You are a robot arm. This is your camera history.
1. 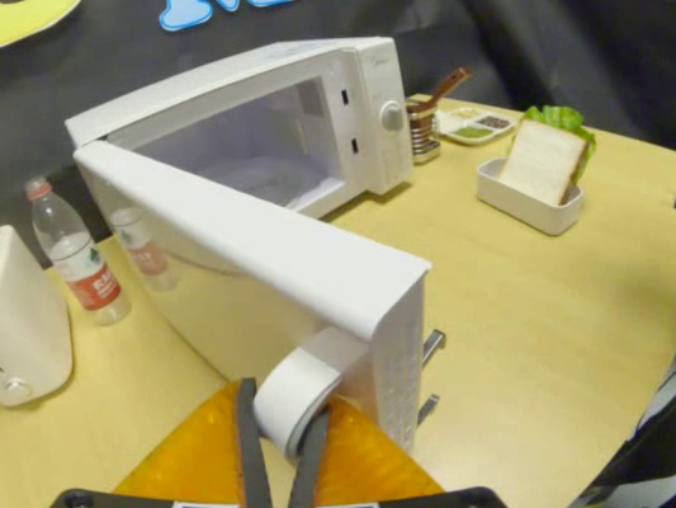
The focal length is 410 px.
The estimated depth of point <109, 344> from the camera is 0.46 meters.
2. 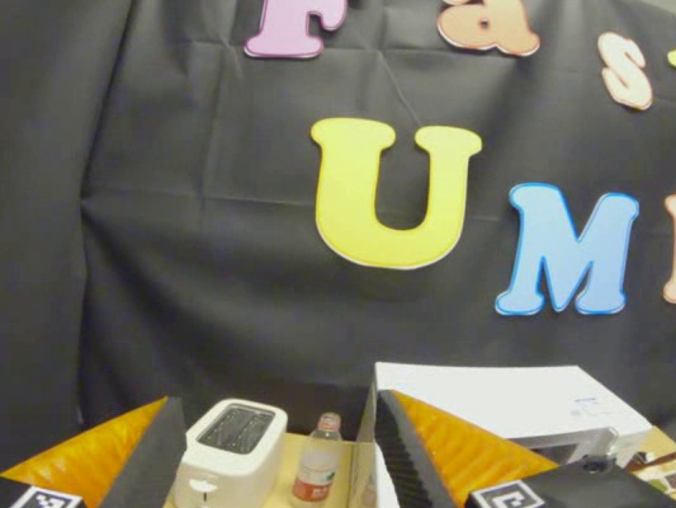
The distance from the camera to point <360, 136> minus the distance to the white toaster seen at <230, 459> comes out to 0.31 meters.
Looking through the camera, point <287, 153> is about 0.80 meters away.
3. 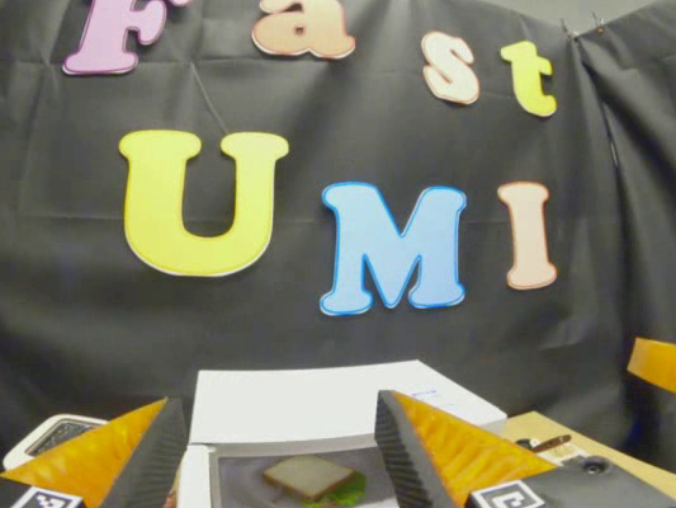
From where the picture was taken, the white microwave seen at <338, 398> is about 0.59 meters away.
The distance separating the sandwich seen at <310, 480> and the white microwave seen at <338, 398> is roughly 0.20 meters.
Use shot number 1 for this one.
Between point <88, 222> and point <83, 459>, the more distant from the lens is point <88, 222>.
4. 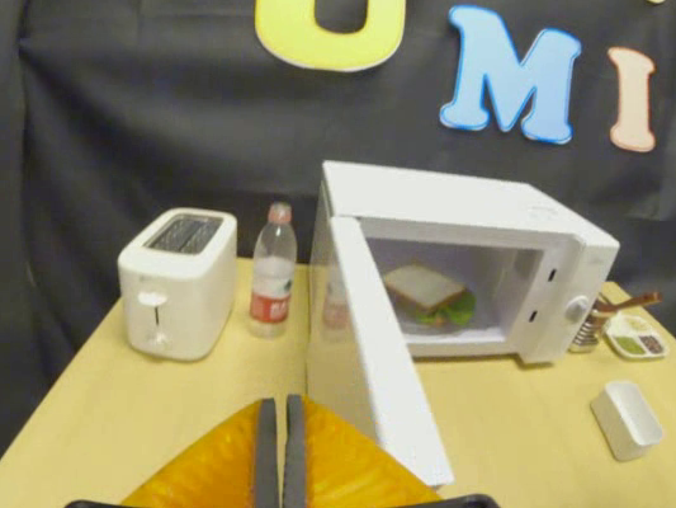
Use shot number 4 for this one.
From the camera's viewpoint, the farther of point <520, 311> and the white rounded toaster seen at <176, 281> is point <520, 311>.
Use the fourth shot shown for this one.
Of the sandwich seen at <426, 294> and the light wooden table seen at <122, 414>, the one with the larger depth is the sandwich.
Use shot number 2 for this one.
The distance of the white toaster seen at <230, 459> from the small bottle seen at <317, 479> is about 0.16 meters.
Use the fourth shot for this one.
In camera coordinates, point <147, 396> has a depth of 0.47 meters.
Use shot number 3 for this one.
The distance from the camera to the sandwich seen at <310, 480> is 0.60 meters.
